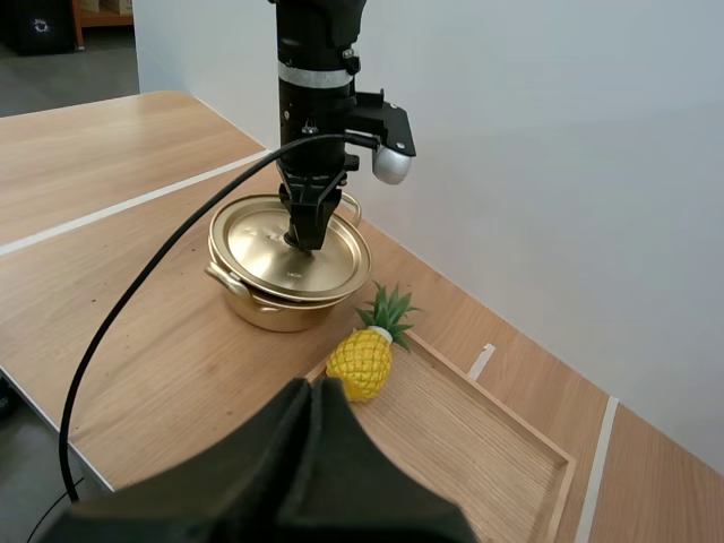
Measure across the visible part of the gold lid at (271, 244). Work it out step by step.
Physical size ≈ 16.9 cm
Endpoints: (210, 225), (368, 274)
Apparent size = √((368 − 210)² + (274 − 225)²) = 165 px
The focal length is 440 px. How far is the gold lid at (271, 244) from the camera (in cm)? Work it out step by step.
Depth = focal length × physical size / apparent size = 440 × 16.9 / 165 = 45.1 cm
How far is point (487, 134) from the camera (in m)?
0.496
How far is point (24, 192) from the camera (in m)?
0.489
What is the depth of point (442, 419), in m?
0.448
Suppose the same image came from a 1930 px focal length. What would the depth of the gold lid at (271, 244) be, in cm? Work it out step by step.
Depth = focal length × physical size / apparent size = 1930 × 16.9 / 165 = 197.7 cm
